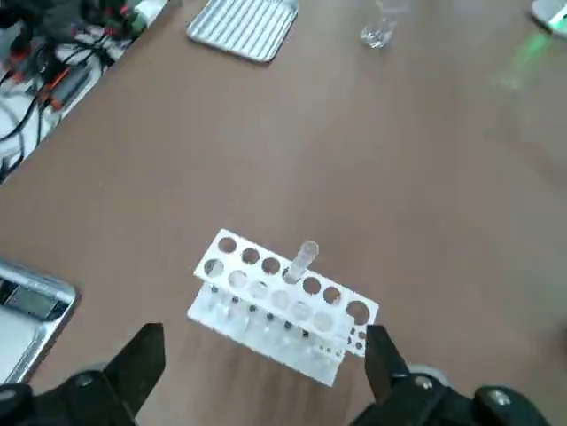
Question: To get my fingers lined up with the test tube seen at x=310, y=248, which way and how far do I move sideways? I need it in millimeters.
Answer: right by 31

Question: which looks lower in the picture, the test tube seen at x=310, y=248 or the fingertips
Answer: the fingertips

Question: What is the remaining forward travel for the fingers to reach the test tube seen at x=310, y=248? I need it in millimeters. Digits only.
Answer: 205

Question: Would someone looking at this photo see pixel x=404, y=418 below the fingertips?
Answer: yes

